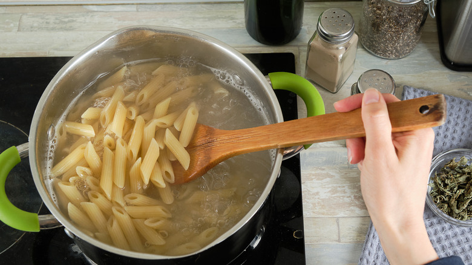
Question: 0.017 m of clearance, enough for the jar lid at [335, 25]?
Answer: no

Question: Not the length, the width: how wide is the glass salt shaker at [331, 50]?
Answer: about 0.050 m

Question: Would you say the glass salt shaker at [331, 50] or the wooden spoon is farther from the camera?
Answer: the glass salt shaker

